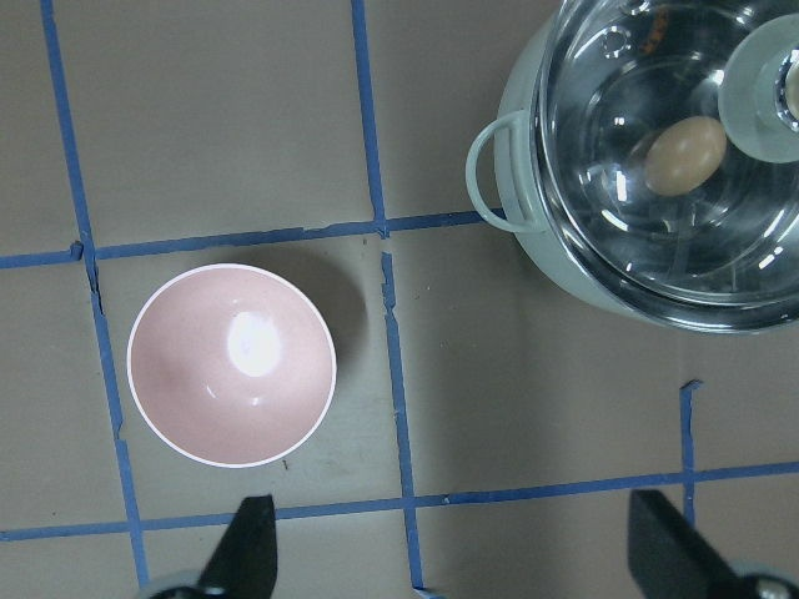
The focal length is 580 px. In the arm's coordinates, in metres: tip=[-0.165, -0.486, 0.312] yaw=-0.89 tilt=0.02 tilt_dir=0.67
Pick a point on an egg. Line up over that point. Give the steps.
Egg: at (687, 152)
Where the gripper would land: (421, 335)
Offset right in the image ~ 0.178 m
Offset up in the image ~ 0.130 m
Image right, in the arm's axes = (cos(yaw), sin(yaw)) = (cos(-0.89), sin(-0.89)) = (0.629, -0.777)
Image up, in the arm's axes = (-sin(yaw), cos(yaw)) = (0.777, 0.629)
Move = offset right * image right + offset up * image up = 0.178 * (0.629, -0.777) + 0.130 * (0.777, 0.629) = (0.213, -0.057) m
Target = tip + move = (-0.165, -0.486) + (0.213, -0.057) = (0.048, -0.543) m
Distance to move = sqrt(0.213**2 + (-0.057)**2) = 0.220 m
Lined up already (within 0.02 m)? 0.220 >= 0.02, so no
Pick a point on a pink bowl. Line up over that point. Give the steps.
Pink bowl: at (231, 355)
Where the gripper would land: (421, 335)
Offset right in the image ~ -0.153 m
Offset up in the image ~ -0.011 m
Image right, in the arm's axes = (cos(yaw), sin(yaw)) = (cos(-0.89), sin(-0.89)) = (0.629, -0.777)
Image up, in the arm's axes = (-sin(yaw), cos(yaw)) = (0.777, 0.629)
Move = offset right * image right + offset up * image up = -0.153 * (0.629, -0.777) + (-0.011) * (0.777, 0.629) = (-0.105, 0.112) m
Target = tip + move = (-0.165, -0.486) + (-0.105, 0.112) = (-0.270, -0.374) m
Distance to move = sqrt((-0.105)**2 + 0.112**2) = 0.154 m
Lined up already (within 0.02 m)? 0.154 >= 0.02, so no
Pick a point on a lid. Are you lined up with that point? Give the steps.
Lid: at (667, 130)
Where the gripper would land: (421, 335)
Offset right in the image ~ 0.172 m
Offset up in the image ~ 0.149 m
Image right, in the arm's axes = (cos(yaw), sin(yaw)) = (cos(-0.89), sin(-0.89)) = (0.629, -0.777)
Image up, in the arm's axes = (-sin(yaw), cos(yaw)) = (0.777, 0.629)
Move = offset right * image right + offset up * image up = 0.172 * (0.629, -0.777) + 0.149 * (0.777, 0.629) = (0.224, -0.040) m
Target = tip + move = (-0.165, -0.486) + (0.224, -0.040) = (0.059, -0.526) m
Distance to move = sqrt(0.224**2 + (-0.040)**2) = 0.228 m
Lined up (within 0.02 m)? 0.228 >= 0.02, so no
